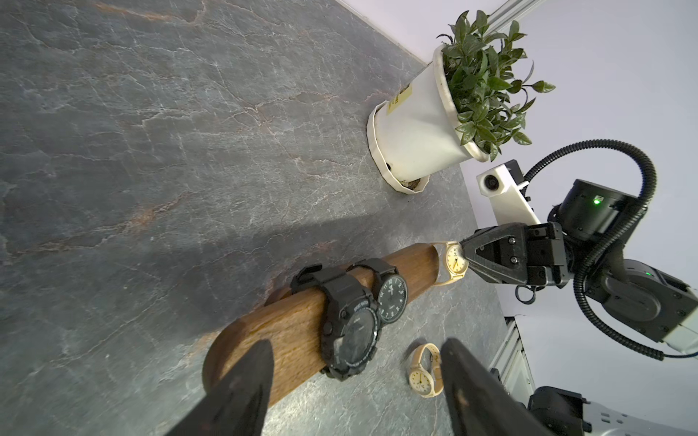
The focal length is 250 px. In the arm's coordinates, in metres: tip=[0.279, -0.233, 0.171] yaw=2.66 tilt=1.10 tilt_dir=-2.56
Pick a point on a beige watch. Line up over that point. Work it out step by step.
Beige watch: pixel (454, 261)
Where the gripper would land: (220, 343)
Offset right in the image ≈ 0.191 m
Offset up in the image ≈ 0.074 m
Image right, in the arm's axes = (cos(yaw), sin(yaw)) = (cos(2.66), sin(2.66)) = (-0.886, 0.463)
Image up, in the arm's axes = (-sin(yaw), cos(yaw)) = (-0.463, -0.886)
Move = offset right * image right + offset up * image up = 0.191 * (-0.886, 0.463) + 0.074 * (-0.463, -0.886) = (-0.203, 0.023) m
Target = tip + move = (0.279, -0.233) + (-0.203, 0.023) = (0.076, -0.210) m
Length of the move = sqrt((-0.203)^2 + 0.023^2) = 0.204 m
Lined up before moving (within 0.02 m)? 0.204 >= 0.02, so no
